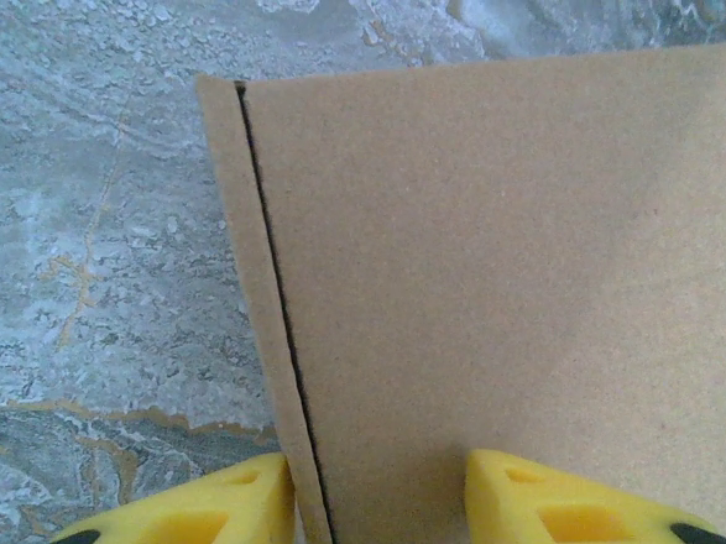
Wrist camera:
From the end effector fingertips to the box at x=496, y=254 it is 0.048 metres.
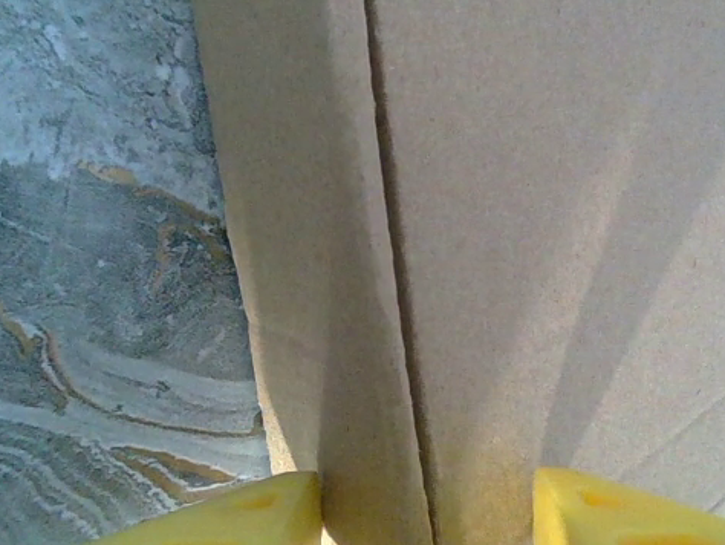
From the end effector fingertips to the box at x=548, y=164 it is 0.054 metres.
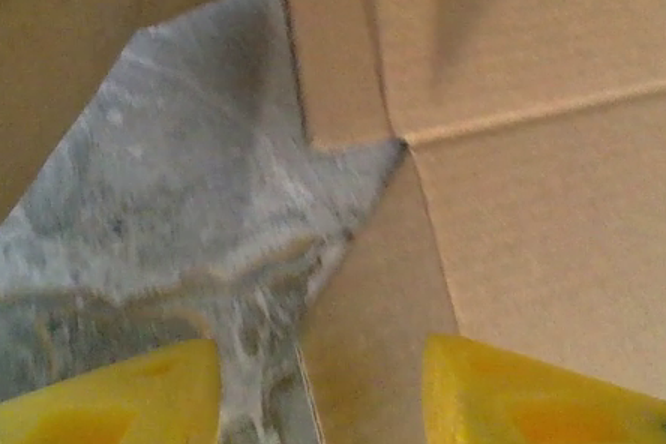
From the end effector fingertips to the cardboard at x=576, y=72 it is 0.092 metres.
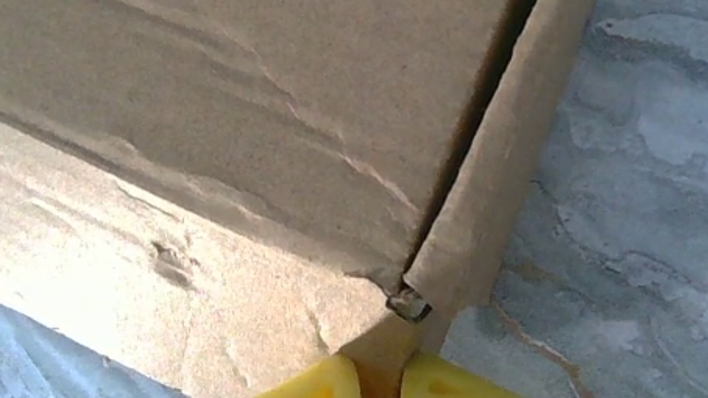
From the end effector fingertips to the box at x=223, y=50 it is 0.061 metres.
